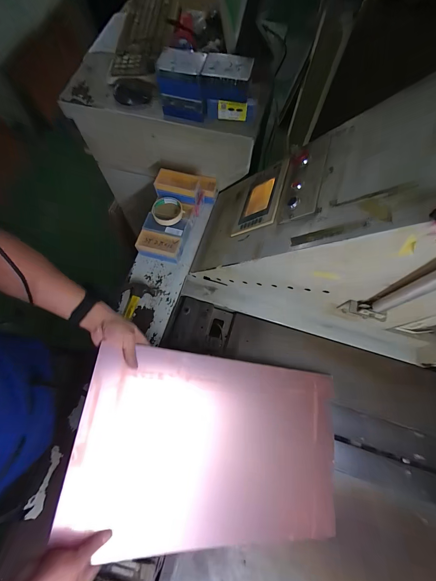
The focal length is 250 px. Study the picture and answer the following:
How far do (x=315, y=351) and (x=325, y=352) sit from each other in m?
0.028

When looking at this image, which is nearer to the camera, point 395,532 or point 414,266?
point 414,266

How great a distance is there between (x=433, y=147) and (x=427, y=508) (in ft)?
2.589

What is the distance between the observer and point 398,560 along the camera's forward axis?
0.575 metres

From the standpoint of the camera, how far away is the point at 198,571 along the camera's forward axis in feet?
1.860

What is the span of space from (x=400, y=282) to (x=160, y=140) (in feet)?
2.268

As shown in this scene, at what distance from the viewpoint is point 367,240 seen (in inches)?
14.99

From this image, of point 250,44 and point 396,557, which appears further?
point 250,44

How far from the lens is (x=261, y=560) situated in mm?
574

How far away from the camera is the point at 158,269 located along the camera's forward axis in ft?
2.423

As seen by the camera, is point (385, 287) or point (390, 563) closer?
point (385, 287)

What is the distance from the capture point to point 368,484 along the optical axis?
638 mm

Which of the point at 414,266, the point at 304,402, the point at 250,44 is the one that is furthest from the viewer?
the point at 250,44

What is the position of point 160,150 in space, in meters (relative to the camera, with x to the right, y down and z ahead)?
(-0.172, -0.419, 0.755)

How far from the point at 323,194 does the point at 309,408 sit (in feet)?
1.643

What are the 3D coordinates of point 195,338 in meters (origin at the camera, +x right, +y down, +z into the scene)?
(-0.065, 0.141, 0.734)

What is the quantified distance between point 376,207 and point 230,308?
1.554 ft

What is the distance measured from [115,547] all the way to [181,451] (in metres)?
0.178

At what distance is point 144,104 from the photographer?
655 millimetres

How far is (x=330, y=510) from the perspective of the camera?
574 mm

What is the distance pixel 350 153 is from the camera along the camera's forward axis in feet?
1.555

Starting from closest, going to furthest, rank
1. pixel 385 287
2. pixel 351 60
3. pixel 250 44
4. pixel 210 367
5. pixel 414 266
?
pixel 414 266 → pixel 385 287 → pixel 210 367 → pixel 250 44 → pixel 351 60

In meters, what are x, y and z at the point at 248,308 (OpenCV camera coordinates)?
(0.092, 0.055, 0.757)
